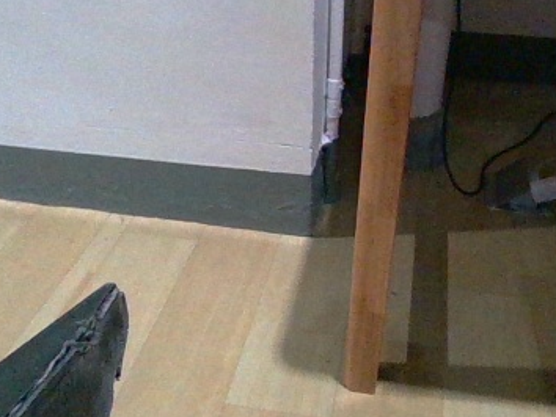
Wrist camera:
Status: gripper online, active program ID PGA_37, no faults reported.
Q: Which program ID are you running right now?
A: PGA_37
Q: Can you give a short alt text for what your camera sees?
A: A wooden leg stands on a pale wood-look floor near a white wall with a dark grey base.
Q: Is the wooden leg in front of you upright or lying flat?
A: Upright
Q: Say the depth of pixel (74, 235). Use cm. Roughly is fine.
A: 97 cm
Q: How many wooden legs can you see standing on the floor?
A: One
